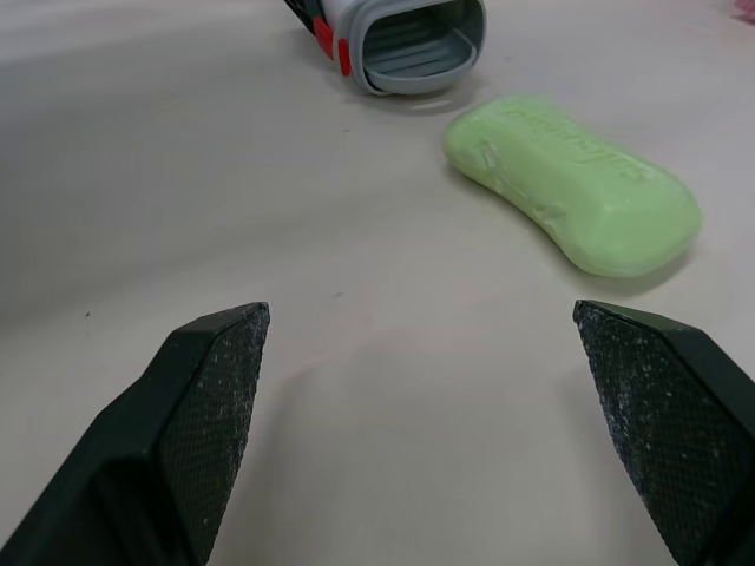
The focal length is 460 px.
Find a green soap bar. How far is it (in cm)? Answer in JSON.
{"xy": [617, 212], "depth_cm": 13.1}
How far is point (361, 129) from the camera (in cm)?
20.2
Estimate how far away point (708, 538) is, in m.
0.06
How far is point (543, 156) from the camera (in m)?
0.15
